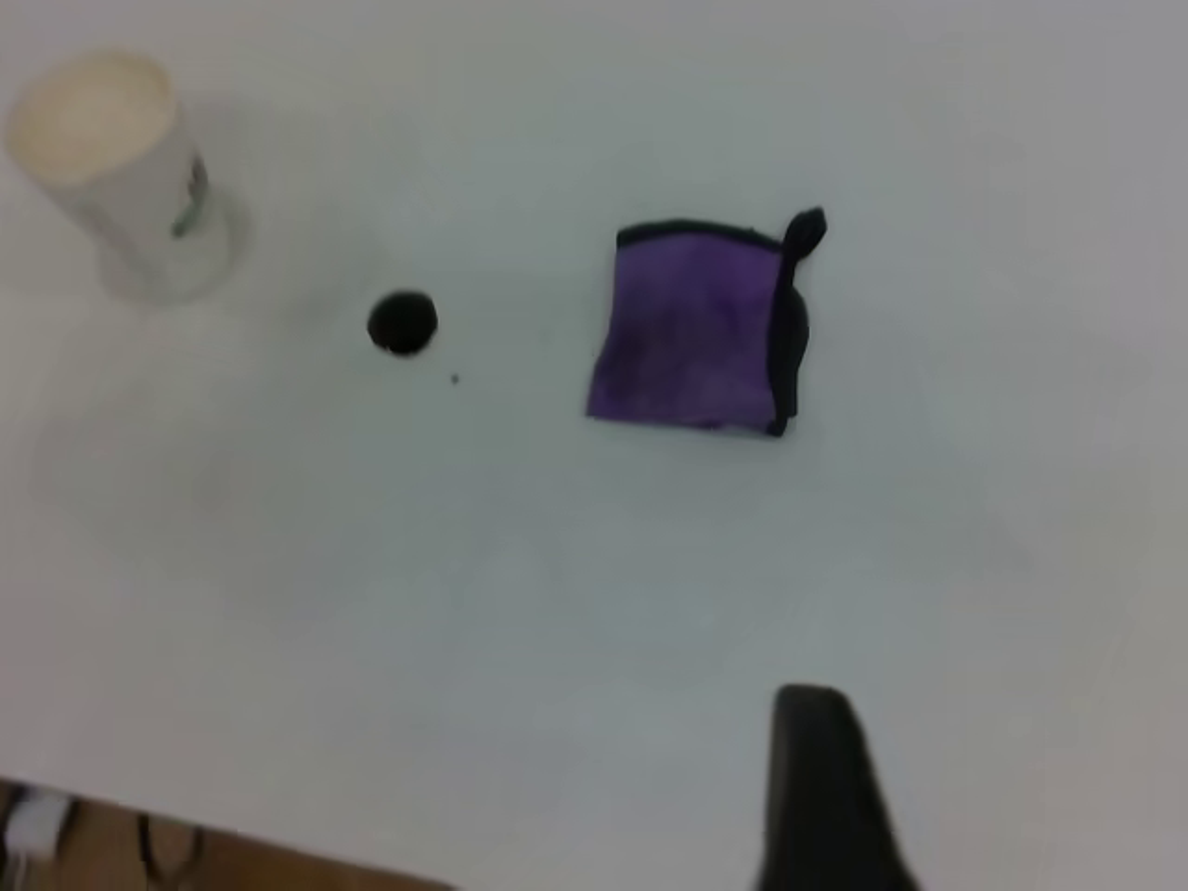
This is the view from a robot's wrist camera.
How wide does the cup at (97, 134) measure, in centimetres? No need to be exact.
About 7 cm.

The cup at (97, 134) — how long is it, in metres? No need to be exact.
I'd say 0.13 m.

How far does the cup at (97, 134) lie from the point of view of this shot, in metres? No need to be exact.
It's 0.56 m away.

